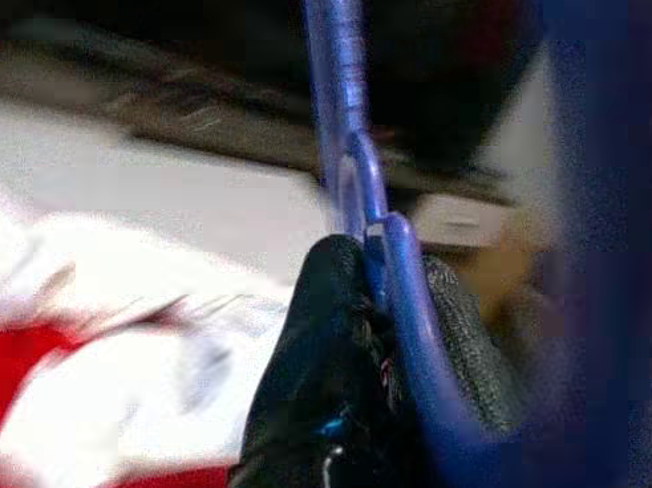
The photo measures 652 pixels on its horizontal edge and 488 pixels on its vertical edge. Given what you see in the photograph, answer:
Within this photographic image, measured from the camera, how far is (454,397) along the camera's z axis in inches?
2.80

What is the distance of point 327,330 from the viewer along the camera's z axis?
2.64 inches

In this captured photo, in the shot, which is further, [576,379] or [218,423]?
[218,423]

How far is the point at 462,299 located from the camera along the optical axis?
0.255ft

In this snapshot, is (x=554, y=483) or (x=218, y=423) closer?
(x=554, y=483)

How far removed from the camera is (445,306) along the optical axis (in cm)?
7.6

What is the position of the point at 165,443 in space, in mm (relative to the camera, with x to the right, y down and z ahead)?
(-80, 99, 269)

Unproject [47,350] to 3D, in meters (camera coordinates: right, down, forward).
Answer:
(-0.168, 0.064, 0.325)

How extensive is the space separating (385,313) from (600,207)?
0.114ft

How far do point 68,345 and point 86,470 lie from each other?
0.099 meters

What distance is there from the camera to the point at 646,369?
7.0 cm

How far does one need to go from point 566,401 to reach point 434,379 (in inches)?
0.74

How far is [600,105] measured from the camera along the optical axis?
76 millimetres

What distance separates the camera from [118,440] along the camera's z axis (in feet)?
0.896

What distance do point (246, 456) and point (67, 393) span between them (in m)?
0.261

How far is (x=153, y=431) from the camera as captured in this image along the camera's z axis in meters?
0.277
